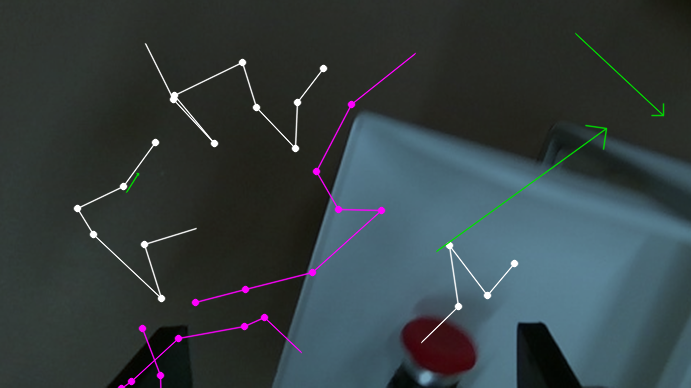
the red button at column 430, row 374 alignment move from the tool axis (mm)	right 31, down 70
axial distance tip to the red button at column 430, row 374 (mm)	98
